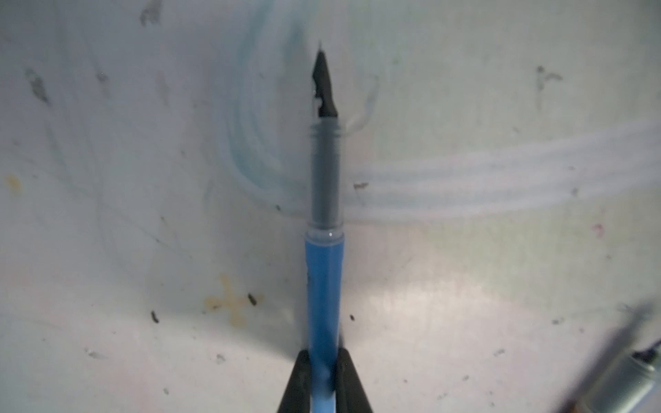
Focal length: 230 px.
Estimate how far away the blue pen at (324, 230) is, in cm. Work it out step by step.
Real span: about 1.2 cm
Endpoints: (308, 230), (343, 231)
Span in the image = sqrt((343 - 308)^2 + (231 - 230)^2) = 35 px
Distance = focal length * real span / span in the image = 230 * 1.2 / 35 = 7.9 cm
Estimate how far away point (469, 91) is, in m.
0.062
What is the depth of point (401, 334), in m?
0.091
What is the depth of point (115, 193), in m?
0.077
